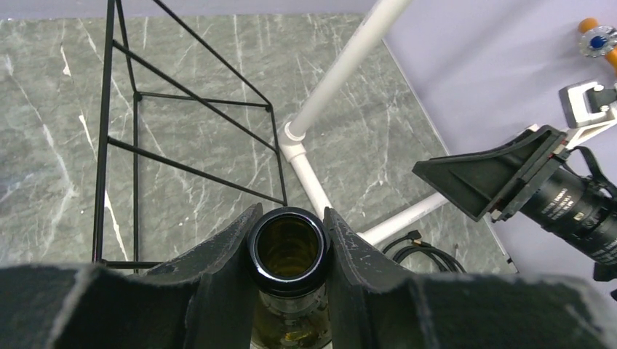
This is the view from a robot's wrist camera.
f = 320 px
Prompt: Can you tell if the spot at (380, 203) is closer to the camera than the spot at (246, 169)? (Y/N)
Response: N

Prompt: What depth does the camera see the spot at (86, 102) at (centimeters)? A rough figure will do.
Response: ~41 centimetres

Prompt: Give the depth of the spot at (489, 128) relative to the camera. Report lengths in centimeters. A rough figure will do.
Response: ~62 centimetres

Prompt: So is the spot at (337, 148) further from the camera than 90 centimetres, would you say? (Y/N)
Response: N

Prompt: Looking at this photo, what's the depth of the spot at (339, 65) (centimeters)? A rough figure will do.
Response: ~34 centimetres

